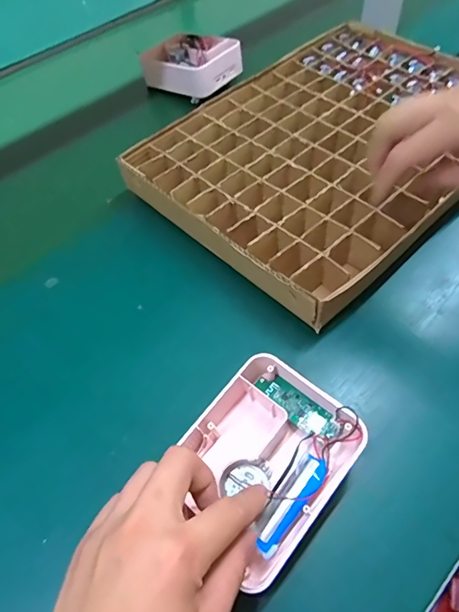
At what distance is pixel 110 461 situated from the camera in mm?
382

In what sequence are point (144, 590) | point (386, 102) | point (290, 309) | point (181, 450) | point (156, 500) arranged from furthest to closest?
point (386, 102)
point (290, 309)
point (181, 450)
point (156, 500)
point (144, 590)

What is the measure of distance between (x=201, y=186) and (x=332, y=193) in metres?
0.135

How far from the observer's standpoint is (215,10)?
43.62 inches

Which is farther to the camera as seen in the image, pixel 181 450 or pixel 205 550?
pixel 181 450

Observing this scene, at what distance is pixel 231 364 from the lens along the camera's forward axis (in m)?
0.433

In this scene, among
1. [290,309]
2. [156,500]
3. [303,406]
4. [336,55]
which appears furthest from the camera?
[336,55]

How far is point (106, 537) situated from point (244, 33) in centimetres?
108.3

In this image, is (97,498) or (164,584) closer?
(164,584)

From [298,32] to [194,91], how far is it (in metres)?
0.520

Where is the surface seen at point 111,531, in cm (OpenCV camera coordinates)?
(-5.9, 11.3, 21.9)

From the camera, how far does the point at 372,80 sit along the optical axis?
539mm

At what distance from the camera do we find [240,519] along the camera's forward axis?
232 millimetres

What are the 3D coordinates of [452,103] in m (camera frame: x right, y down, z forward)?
(0.145, -0.132, 0.286)

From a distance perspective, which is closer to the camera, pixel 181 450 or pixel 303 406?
pixel 181 450

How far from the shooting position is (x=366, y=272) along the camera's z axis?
36.2 cm

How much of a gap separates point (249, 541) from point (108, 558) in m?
0.088

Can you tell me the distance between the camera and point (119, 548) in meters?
0.208

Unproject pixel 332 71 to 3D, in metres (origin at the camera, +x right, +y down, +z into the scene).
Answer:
(0.131, -0.296, 0.555)

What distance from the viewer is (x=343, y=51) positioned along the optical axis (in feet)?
1.937

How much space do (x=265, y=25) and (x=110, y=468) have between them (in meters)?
0.994

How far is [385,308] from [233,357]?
0.498 feet

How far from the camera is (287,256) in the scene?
0.419 meters
